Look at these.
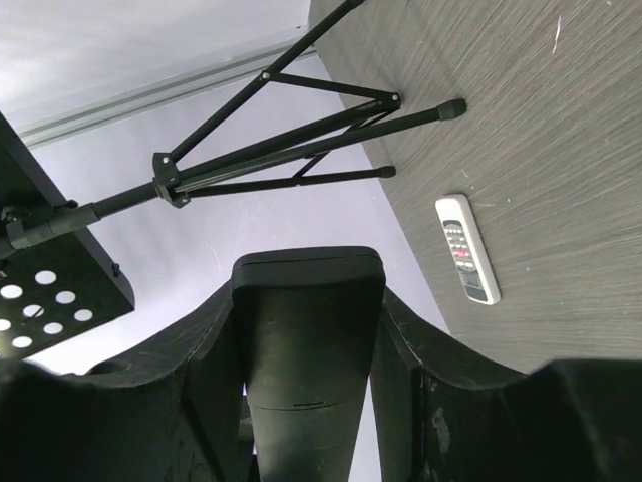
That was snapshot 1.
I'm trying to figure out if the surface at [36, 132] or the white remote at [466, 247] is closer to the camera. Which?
The white remote at [466, 247] is closer to the camera.
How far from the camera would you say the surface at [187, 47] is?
Looks like 0.718 m.
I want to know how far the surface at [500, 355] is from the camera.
About 0.559 m.
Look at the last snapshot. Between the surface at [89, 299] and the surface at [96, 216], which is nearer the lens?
The closer one is the surface at [96, 216].
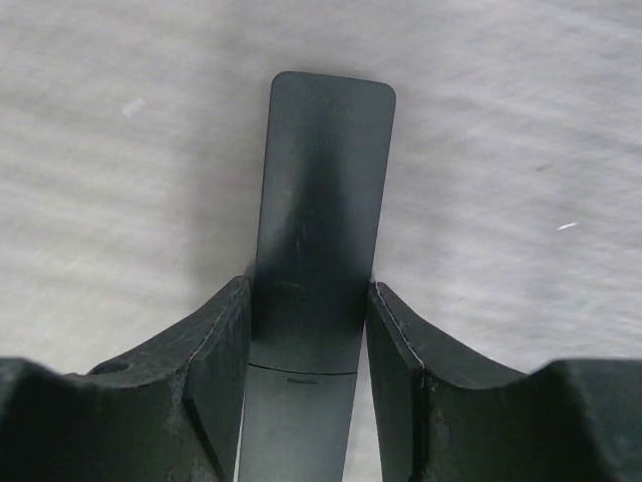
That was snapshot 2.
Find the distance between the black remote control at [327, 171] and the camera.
About 0.135 m.
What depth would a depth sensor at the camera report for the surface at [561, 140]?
Its depth is about 0.150 m.
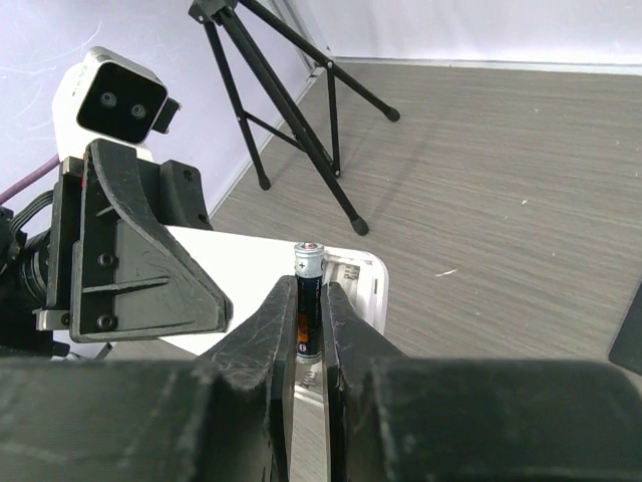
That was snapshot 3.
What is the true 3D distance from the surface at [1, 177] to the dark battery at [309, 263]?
They're about 0.635 m apart.
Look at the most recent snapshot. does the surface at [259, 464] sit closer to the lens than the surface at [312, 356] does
yep
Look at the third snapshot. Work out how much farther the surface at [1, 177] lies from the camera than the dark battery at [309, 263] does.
That's about 0.452 m.
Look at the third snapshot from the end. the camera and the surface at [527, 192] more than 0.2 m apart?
yep
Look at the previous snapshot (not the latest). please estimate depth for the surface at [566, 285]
Roughly 0.160 m from the viewpoint.
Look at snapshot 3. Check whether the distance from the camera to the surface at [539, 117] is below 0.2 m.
nope
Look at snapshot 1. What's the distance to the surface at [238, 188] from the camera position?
It's roughly 0.528 m from the lens.
